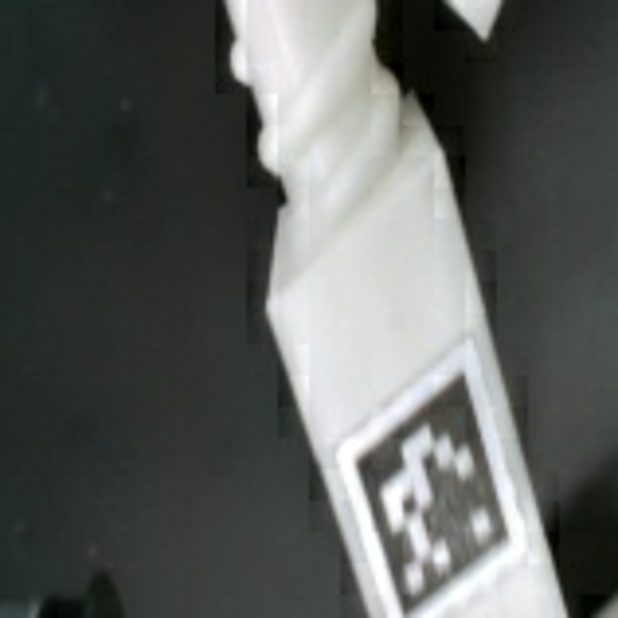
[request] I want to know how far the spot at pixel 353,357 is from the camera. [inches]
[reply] 3.9 in
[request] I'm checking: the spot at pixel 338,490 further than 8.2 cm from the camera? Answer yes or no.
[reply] yes
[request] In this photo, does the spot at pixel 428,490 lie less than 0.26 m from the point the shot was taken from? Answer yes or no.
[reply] yes
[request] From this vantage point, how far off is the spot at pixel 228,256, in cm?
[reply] 12.7 cm
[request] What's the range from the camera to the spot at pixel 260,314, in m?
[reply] 0.129 m
